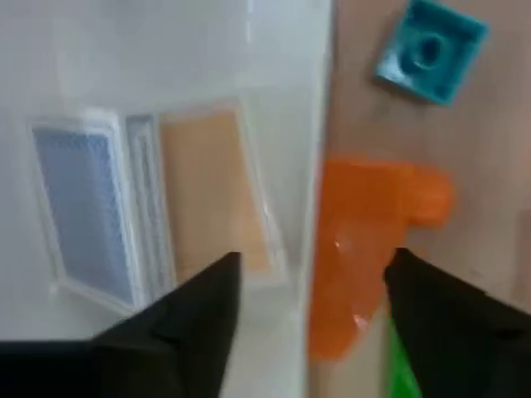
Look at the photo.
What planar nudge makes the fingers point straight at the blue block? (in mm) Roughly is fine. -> Adjust 48mm to the right and 64mm up.
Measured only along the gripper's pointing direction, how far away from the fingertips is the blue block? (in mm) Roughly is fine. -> Still 55mm.
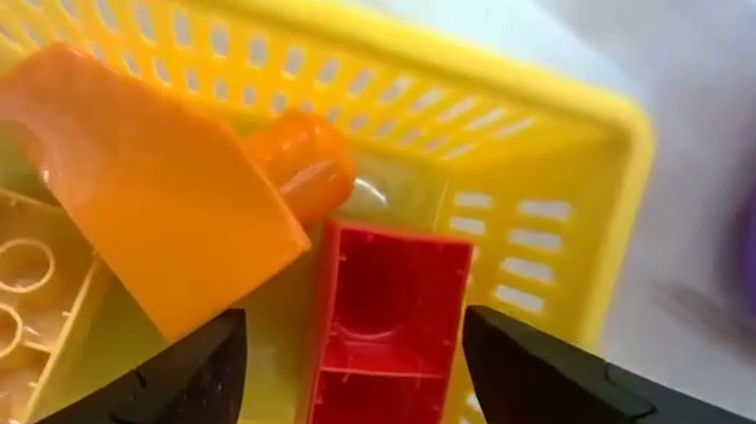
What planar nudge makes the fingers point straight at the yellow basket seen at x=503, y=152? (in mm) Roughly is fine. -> Adjust 35mm to the right and 39mm up.
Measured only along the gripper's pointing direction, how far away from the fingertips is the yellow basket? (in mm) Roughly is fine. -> Still 23mm.
